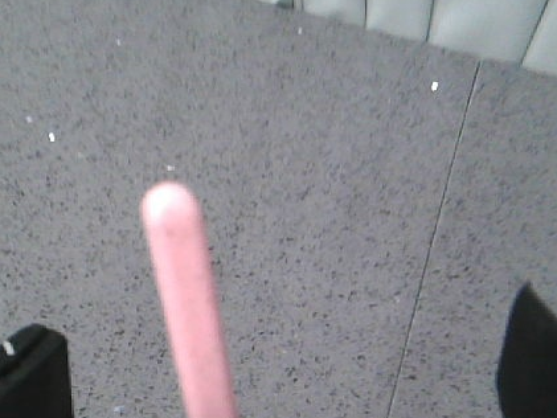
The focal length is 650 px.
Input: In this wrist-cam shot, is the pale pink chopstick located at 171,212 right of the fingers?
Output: Nope.
